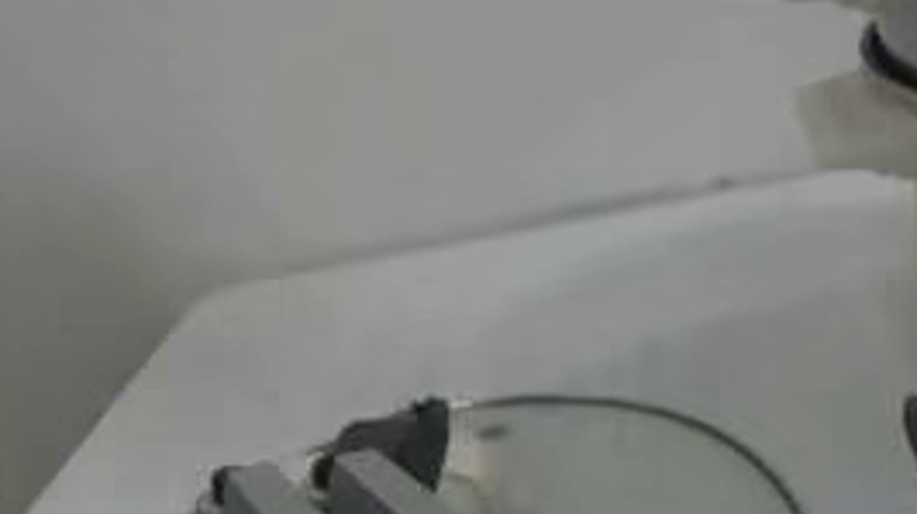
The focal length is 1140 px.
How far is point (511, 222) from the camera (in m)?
0.754
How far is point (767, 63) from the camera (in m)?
0.720
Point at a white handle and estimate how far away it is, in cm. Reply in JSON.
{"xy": [867, 136], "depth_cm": 39.8}
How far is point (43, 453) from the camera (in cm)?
81.2
